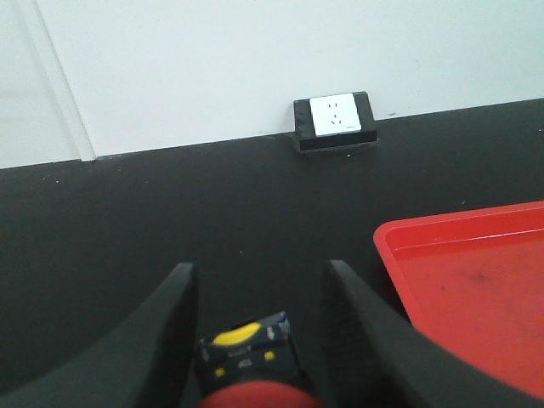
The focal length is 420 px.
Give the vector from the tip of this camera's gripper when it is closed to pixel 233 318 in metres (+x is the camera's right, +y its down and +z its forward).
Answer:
(-0.035, 0.125, 0.368)

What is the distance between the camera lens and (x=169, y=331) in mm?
82

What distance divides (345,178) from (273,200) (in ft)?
0.42

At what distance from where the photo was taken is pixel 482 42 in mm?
804

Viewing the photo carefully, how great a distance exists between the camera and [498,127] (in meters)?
0.79

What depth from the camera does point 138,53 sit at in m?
0.78

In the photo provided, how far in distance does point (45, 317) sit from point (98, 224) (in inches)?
7.22

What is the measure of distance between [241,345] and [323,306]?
0.03 m

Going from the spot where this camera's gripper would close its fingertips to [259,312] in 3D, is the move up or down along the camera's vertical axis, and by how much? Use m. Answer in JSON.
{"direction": "down", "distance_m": 0.119}

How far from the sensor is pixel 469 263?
1.680 ft

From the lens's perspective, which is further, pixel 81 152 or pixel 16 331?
pixel 81 152

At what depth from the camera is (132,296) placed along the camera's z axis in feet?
1.76

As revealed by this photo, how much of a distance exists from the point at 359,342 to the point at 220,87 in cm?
77.5

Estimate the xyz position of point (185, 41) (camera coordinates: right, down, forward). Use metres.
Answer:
(-0.141, -0.261, 0.771)

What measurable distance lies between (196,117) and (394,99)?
40.3 cm

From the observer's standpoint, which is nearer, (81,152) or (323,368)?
(323,368)

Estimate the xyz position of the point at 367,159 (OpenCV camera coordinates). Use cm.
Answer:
(18.7, -4.5, 75.3)

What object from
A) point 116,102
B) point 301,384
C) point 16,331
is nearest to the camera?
point 301,384

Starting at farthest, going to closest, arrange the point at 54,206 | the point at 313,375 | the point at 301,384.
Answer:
the point at 54,206 → the point at 313,375 → the point at 301,384

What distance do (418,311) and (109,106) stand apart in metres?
0.67

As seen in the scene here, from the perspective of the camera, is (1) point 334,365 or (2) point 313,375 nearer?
(1) point 334,365

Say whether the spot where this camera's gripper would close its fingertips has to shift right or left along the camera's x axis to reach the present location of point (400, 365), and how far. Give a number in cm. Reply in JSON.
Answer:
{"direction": "right", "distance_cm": 2.3}

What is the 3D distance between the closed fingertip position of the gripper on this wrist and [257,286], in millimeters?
417

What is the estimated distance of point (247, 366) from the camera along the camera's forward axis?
3.85 inches

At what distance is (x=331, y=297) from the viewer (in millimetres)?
109

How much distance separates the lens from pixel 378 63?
0.81 m

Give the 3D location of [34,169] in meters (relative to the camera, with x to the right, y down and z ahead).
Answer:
(-0.467, -0.030, 0.866)
